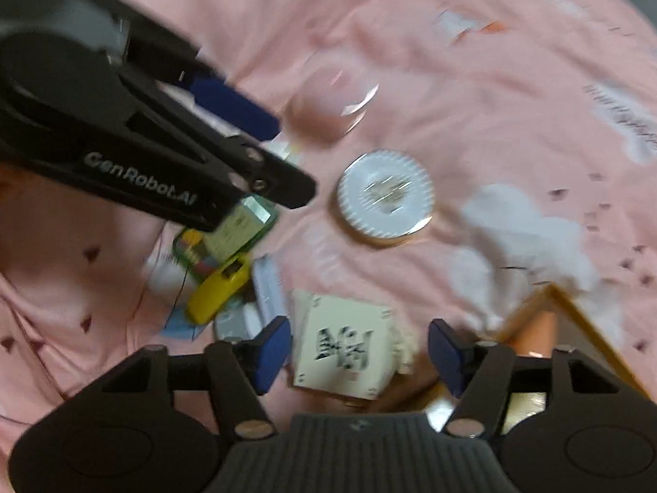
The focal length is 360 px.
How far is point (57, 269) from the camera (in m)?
0.165
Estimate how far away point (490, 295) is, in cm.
27.7
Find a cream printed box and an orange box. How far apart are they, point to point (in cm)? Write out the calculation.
Cream printed box: at (340, 343), depth ≈ 23.3 cm
Orange box: at (582, 320), depth ≈ 18.4 cm
Offset in the image plane ≈ 14.9 cm
Depth offset = 23.3 - 18.4 = 4.9 cm
Total distance = √(offset in the image plane² + depth offset²) = √(14.9² + 4.9²) = 15.7 cm
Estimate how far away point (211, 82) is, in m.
0.149
